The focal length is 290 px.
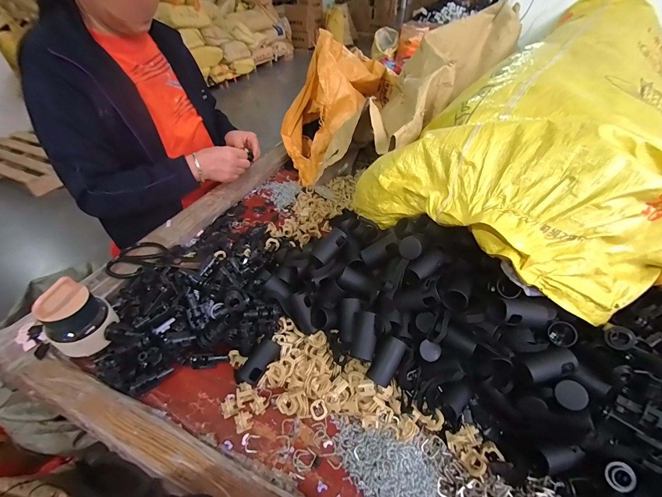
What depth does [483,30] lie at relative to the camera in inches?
29.99

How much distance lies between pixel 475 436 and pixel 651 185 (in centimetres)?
35.4

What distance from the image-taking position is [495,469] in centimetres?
34.3

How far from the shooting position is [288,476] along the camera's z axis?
34.9cm

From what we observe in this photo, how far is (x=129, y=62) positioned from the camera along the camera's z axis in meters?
0.645

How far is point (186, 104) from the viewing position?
736 millimetres

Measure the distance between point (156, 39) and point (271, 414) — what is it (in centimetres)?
80.3

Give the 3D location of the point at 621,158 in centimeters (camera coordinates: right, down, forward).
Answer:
(33.1, -10.2, 33.5)

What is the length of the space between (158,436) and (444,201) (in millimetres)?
480

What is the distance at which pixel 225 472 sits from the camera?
34.0 cm

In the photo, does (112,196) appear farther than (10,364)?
Yes

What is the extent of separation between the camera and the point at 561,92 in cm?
42.3

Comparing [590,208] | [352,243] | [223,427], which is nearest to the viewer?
[590,208]

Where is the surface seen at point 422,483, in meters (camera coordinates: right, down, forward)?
(0.105, 0.268, 0.336)

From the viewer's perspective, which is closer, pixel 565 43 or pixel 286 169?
pixel 565 43

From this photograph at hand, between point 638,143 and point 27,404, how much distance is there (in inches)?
43.68

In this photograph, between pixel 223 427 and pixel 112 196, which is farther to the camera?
pixel 112 196

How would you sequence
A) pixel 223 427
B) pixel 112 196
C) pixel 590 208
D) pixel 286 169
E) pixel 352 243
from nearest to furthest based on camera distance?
pixel 590 208 < pixel 223 427 < pixel 352 243 < pixel 112 196 < pixel 286 169

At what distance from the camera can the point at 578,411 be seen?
0.328 meters

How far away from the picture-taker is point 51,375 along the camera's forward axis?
0.412m

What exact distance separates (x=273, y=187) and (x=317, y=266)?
437 mm

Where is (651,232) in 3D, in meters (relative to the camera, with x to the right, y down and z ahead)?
(0.396, -0.020, 0.364)

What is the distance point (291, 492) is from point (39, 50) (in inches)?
31.93
